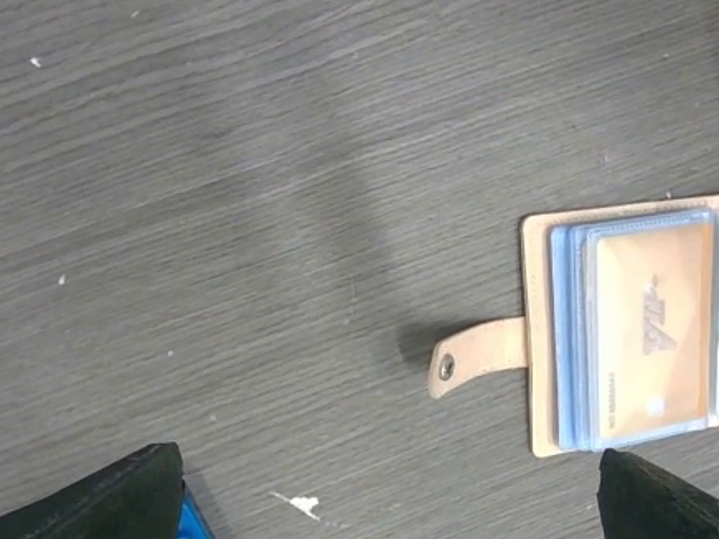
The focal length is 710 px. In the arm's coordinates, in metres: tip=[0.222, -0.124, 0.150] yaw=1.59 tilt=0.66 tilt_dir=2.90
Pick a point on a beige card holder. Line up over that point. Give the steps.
Beige card holder: at (500, 345)
Going straight down, the gripper lands at: (321, 336)
Offset right in the image ≈ 0.073 m
Offset up in the image ≈ -0.005 m
Image right, in the arm's axes = (cos(yaw), sin(yaw)) = (cos(1.59), sin(1.59)) = (-0.019, 1.000)
Image up, in the arm's axes = (-sin(yaw), cos(yaw)) = (-1.000, -0.019)
Move = offset right * image right + offset up * image up = 0.073 * (-0.019, 1.000) + (-0.005) * (-1.000, -0.019) = (0.004, 0.073) m
Target = tip + move = (0.222, -0.124) + (0.004, 0.073) = (0.226, -0.051) m
Distance to move = sqrt(0.004^2 + 0.073^2) = 0.073 m
Already lined up (within 0.02 m)? 0.073 >= 0.02, so no
